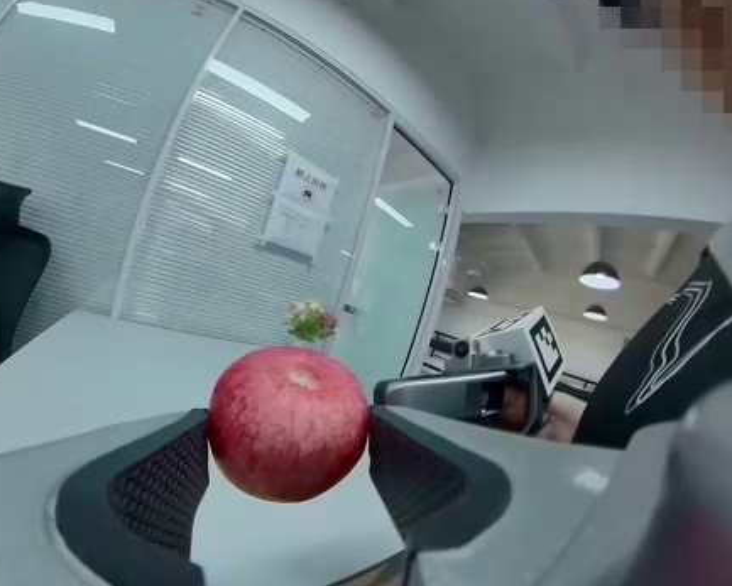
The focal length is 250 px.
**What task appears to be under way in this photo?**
Picking up a red fruit

**At what distance from the camera does the red apple at (286, 423) appear? Measure in metres. Number only.**
0.08

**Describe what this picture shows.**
A gripper holds a round red fruit that looks like an apple over a white table, in an office-like room with glass partitions, a small bunch of flowers and hanging lamps.

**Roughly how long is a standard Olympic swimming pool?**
A standard Olympic swimming pool is 50 metres long.

**Range to the spot at (474, 168)? Measure in metres. Number only.**
2.46

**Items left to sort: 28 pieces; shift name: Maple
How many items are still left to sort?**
28 pieces

